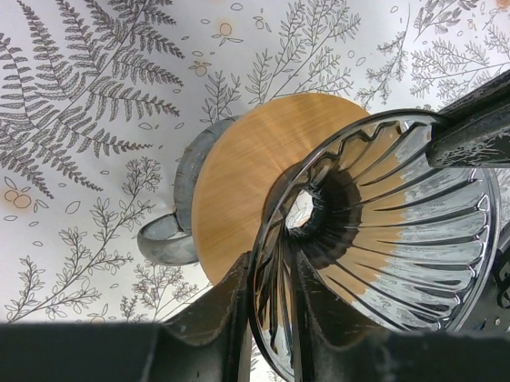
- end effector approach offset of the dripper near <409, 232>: 2.2 cm
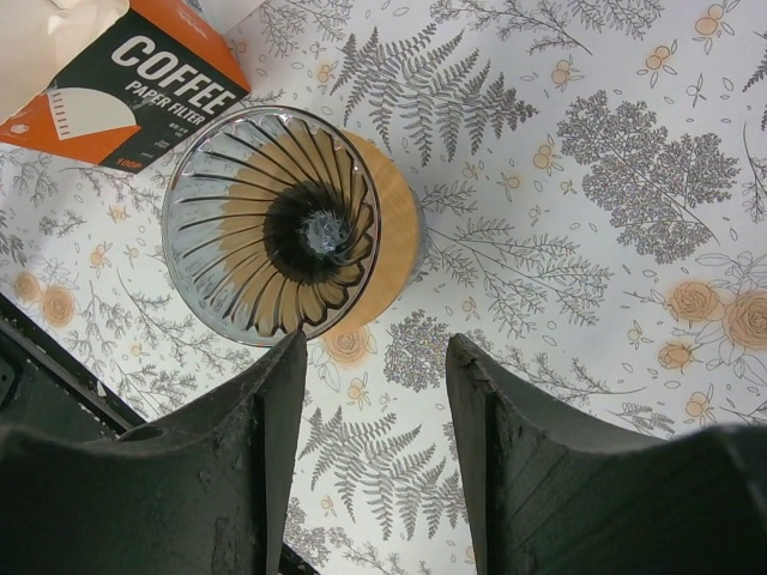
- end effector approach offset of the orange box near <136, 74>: 22.5 cm
